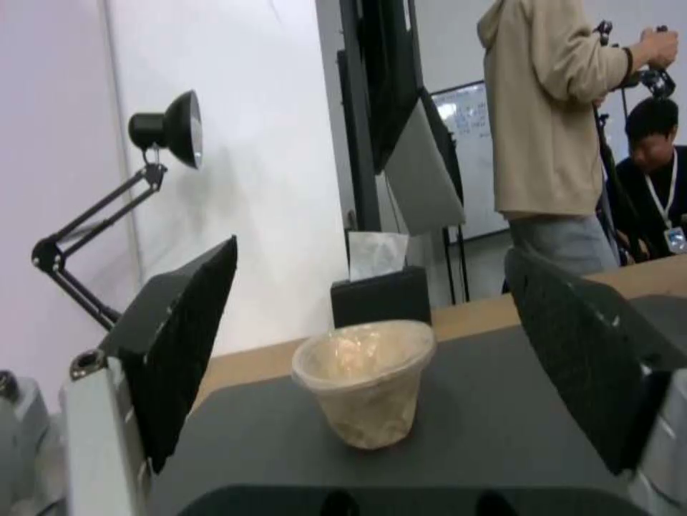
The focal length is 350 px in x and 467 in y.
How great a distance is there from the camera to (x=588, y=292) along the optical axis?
9.1 cm

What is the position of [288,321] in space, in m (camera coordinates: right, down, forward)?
(-0.138, 0.128, 0.900)

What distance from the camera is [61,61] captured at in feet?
2.854

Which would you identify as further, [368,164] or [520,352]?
[368,164]

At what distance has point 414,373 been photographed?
0.290 meters

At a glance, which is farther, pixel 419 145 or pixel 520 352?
pixel 419 145

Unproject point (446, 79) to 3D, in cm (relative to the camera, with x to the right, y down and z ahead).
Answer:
(88.1, -110.8, 289.8)

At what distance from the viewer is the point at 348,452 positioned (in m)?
0.337

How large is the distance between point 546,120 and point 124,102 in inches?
51.81

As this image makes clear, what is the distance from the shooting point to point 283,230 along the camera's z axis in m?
0.899

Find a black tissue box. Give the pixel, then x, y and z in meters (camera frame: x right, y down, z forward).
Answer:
[382,296], at (0.082, 0.061, 0.696)

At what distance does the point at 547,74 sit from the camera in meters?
1.145

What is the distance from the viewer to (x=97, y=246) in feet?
2.856

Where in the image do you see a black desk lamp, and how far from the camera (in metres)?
(154, 139), 0.714 metres

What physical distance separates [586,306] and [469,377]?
374 millimetres

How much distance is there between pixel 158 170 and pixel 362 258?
45.3 centimetres

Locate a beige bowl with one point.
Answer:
(365, 380)

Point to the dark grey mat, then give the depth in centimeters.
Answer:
[471,429], 32.7 centimeters

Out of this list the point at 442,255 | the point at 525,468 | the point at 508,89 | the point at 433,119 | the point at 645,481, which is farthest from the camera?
the point at 442,255

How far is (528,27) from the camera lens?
1.206 m

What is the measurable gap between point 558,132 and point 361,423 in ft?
4.001

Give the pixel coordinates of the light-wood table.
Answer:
(247, 362)
